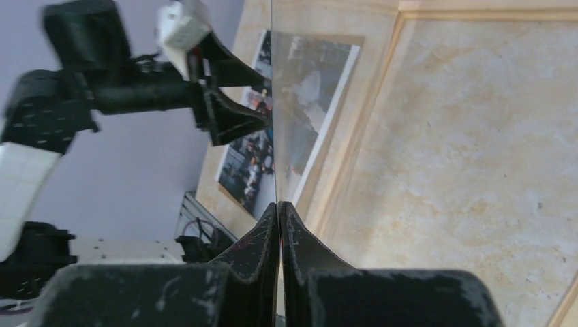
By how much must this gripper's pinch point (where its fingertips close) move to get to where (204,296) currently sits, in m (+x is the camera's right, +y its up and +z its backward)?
(-0.005, 0.007, 0.118)

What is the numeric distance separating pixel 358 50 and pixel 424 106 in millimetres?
159

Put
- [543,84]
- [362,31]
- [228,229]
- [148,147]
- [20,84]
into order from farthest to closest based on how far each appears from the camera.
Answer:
[148,147]
[228,229]
[362,31]
[543,84]
[20,84]

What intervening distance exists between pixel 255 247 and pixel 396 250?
1.274 feet

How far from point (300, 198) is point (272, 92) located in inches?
9.84

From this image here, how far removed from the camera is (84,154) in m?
0.707

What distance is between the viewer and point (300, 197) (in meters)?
0.562

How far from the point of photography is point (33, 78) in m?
0.303

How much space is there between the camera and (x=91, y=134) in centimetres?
70.2

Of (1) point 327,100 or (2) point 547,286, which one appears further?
(1) point 327,100

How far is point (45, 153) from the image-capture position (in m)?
0.317

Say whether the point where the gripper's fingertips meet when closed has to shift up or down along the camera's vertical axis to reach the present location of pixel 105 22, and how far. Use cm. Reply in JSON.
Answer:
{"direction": "up", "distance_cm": 15.9}

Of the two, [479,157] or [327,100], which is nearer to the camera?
[479,157]

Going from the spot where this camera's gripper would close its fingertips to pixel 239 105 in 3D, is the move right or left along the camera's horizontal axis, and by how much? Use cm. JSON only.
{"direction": "left", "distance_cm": 5.5}

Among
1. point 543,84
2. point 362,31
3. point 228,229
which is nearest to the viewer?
point 543,84

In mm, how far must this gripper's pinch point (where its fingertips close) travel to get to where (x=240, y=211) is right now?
570

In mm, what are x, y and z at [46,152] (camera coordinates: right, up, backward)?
(-264, 14, -317)

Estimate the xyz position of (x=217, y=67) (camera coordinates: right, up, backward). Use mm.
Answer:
(-98, 133, -399)

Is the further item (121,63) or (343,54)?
(343,54)

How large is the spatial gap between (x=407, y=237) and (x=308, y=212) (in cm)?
18.8

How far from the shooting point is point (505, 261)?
0.332 meters

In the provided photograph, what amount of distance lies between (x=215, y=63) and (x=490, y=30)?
13.88 inches

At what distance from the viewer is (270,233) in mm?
100

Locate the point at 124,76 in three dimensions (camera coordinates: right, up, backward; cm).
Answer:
(-17.9, 9.7, -31.7)

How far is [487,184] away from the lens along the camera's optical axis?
0.352 meters

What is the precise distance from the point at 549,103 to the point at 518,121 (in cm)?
3.1

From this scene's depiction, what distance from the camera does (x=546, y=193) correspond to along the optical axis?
1.025 ft
